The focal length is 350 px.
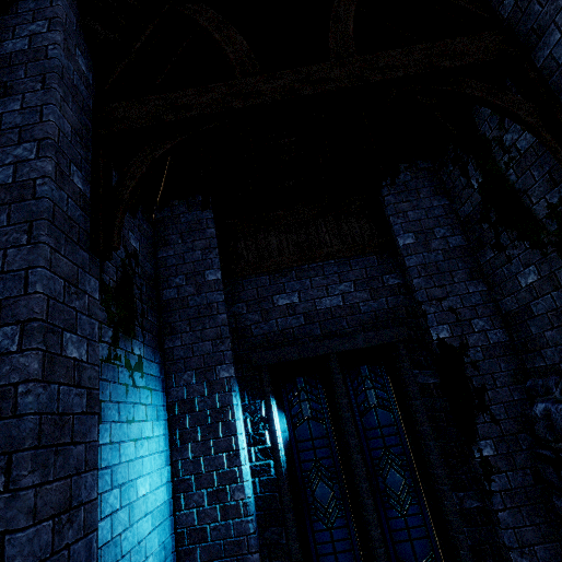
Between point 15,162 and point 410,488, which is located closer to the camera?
point 15,162

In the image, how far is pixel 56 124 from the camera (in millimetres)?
2734

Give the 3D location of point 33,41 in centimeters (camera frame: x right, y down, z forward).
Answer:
(-227, -220, 303)

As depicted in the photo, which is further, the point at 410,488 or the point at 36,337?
the point at 410,488

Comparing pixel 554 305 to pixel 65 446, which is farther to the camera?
pixel 554 305

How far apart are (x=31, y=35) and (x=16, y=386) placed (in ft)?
10.4

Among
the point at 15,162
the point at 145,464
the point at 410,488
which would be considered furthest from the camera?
the point at 410,488

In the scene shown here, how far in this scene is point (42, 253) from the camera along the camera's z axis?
2273 millimetres

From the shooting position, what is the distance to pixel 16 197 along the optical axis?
243 centimetres

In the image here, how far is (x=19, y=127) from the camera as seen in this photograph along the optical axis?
2.67 meters

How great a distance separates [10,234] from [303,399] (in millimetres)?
4311

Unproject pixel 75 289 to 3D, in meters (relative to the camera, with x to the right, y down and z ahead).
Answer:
(-1.59, 0.06, 2.60)

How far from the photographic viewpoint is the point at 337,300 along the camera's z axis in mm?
5552

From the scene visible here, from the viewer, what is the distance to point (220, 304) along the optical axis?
5253 mm

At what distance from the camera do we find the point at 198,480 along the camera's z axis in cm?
443

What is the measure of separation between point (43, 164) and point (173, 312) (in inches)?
119

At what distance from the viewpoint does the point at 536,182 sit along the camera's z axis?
421 centimetres

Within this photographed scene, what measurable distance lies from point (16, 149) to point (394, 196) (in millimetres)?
5111

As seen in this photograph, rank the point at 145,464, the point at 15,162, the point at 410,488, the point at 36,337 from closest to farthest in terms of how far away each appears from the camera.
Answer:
1. the point at 36,337
2. the point at 15,162
3. the point at 145,464
4. the point at 410,488

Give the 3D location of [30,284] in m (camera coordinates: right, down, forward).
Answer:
(-1.64, 0.03, 2.18)

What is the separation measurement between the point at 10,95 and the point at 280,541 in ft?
18.4

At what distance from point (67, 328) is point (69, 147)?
160 cm

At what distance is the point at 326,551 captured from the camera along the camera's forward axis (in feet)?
15.3
